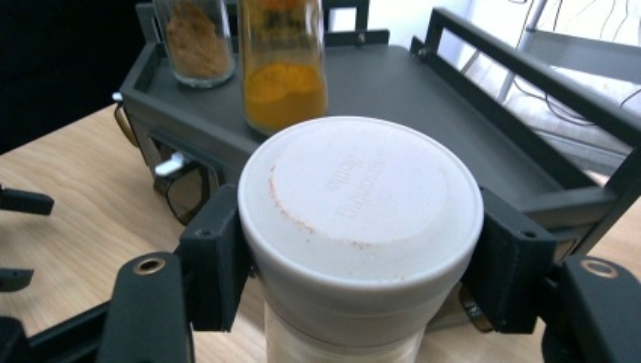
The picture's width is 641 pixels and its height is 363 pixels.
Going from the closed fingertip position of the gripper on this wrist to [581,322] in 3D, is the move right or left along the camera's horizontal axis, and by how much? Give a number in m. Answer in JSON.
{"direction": "right", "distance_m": 0.035}

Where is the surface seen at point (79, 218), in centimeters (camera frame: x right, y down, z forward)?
(-24.0, 3.7, 32.5)

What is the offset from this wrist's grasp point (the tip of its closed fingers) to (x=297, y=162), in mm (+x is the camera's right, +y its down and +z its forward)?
(-14, -11, -32)

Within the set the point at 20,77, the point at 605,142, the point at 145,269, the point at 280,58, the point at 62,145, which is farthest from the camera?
the point at 605,142

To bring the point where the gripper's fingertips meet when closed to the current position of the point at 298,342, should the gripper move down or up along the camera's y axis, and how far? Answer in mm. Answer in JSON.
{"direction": "down", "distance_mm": 31}

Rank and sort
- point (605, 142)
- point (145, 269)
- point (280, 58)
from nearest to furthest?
point (145, 269)
point (280, 58)
point (605, 142)

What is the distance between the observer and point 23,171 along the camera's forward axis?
1.241 ft

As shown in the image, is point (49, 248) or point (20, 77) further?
point (20, 77)

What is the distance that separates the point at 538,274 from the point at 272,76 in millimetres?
175

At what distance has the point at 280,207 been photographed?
0.070 m

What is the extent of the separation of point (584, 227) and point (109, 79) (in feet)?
4.347

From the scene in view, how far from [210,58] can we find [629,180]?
0.938 ft

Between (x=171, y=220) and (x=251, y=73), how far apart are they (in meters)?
0.189

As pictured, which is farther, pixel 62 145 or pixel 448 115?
pixel 62 145

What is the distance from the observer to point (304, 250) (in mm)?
62

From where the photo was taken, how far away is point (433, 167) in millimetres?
81

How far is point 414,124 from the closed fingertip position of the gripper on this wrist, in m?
0.161

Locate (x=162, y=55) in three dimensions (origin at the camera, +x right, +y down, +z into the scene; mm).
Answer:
(-158, -127, 329)

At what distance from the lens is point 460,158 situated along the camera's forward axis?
0.220 meters

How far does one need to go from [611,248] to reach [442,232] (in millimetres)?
343

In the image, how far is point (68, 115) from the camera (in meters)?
1.057

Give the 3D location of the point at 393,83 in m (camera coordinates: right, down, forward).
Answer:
(0.068, -0.090, 0.304)

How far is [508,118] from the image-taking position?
230 millimetres

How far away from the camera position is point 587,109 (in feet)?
0.555

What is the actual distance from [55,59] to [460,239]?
4.170ft

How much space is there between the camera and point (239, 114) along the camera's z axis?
25.7 cm

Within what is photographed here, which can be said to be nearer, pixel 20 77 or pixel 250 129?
pixel 250 129
